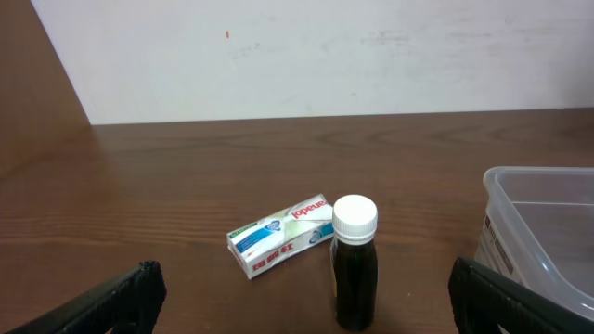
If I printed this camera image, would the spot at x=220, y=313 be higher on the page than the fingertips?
No
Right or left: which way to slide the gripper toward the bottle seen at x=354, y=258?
Right
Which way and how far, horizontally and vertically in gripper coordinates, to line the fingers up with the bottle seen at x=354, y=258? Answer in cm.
3.7 cm right, 7.0 cm down
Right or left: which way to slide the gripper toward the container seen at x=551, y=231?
Right
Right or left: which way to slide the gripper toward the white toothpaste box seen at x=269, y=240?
Left
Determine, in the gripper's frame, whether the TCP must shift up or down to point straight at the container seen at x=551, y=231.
Down
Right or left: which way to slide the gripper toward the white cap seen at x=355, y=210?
Right
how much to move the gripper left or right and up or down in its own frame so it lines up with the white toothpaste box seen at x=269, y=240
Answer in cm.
2.8 cm left, 11.7 cm down
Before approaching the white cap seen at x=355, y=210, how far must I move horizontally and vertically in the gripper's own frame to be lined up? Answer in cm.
3.7 cm right, 3.9 cm down
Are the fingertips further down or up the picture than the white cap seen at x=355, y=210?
Down
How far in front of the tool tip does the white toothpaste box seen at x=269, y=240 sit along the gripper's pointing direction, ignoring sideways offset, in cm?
15.7 cm
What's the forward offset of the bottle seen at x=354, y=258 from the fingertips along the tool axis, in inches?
3.2 in
